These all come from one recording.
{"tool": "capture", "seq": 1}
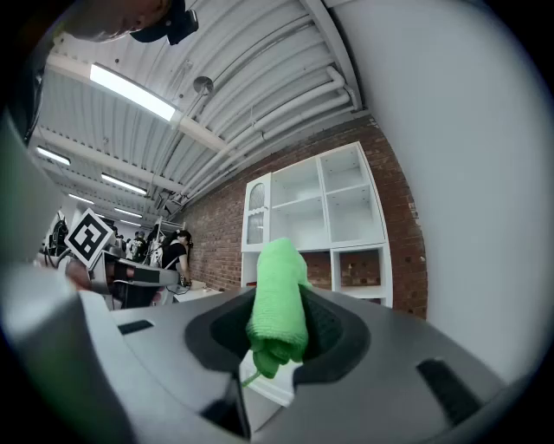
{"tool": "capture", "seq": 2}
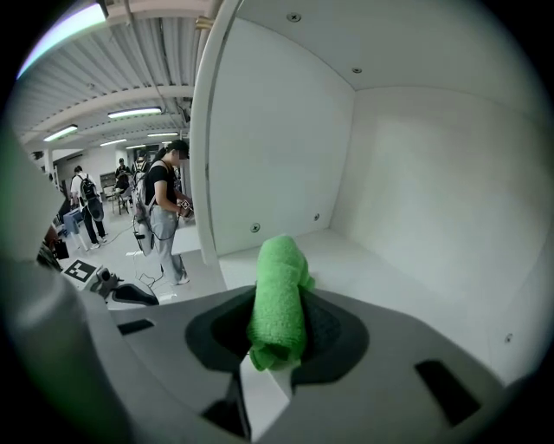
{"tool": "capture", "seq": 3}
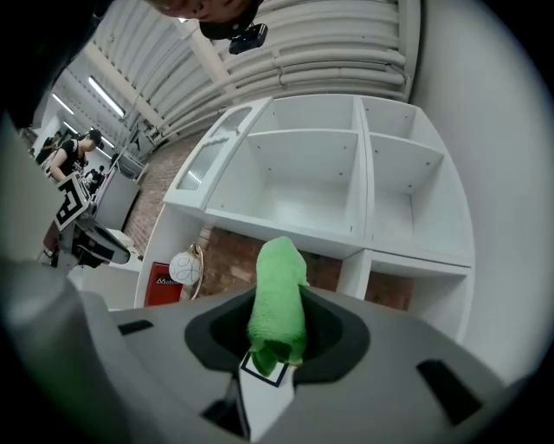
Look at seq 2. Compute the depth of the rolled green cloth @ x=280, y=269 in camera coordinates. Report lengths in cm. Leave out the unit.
9
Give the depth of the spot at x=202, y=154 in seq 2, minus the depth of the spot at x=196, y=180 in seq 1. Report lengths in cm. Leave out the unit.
-210
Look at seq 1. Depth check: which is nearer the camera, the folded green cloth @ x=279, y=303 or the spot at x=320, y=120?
folded green cloth @ x=279, y=303
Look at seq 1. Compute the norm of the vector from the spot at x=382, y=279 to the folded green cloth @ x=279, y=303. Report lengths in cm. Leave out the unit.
85
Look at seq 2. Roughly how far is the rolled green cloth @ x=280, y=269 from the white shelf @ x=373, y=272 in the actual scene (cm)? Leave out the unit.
17
